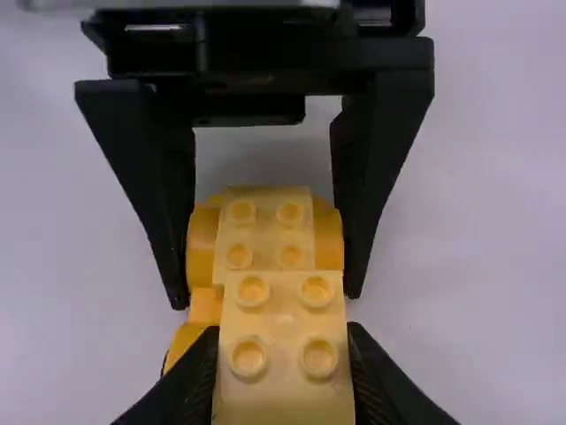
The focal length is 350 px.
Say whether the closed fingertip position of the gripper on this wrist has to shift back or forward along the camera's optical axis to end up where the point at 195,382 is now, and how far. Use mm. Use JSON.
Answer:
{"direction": "back", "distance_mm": 30}

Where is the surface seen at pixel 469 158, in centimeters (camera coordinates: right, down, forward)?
(10.0, -3.1, 18.6)

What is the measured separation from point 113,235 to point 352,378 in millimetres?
128

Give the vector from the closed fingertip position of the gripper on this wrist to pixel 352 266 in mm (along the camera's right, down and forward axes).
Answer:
(24, -17, 29)

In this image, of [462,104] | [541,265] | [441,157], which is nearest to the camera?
[541,265]

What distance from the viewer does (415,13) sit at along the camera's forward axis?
3.93 inches

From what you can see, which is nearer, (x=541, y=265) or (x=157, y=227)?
(x=157, y=227)

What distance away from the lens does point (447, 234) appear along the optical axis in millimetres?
161

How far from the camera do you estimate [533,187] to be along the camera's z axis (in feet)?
0.576

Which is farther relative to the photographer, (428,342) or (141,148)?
(428,342)

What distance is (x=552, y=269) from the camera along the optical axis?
15.1 cm

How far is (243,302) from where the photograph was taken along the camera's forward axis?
0.287ft

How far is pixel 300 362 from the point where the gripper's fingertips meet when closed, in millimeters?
15

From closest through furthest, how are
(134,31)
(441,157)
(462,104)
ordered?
(134,31)
(441,157)
(462,104)

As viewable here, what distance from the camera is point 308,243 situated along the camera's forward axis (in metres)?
0.110

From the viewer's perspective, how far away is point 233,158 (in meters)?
0.186

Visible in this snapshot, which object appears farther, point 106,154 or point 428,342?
point 428,342

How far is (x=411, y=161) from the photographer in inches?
7.27

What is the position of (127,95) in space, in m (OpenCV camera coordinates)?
(-0.042, -0.033, 0.094)

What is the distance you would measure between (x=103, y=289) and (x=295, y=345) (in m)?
0.102

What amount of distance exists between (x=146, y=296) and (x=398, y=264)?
10.9 centimetres

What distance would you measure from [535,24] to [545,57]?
0.138 feet

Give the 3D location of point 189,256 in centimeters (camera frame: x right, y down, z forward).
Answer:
(-3.2, 1.3, 11.7)

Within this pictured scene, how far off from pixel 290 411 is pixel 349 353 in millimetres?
19

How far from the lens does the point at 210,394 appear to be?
7.5 centimetres

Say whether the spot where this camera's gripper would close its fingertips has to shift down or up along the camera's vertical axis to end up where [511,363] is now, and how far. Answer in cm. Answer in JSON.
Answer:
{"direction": "down", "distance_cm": 2.1}

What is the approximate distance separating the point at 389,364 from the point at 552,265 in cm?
12.9
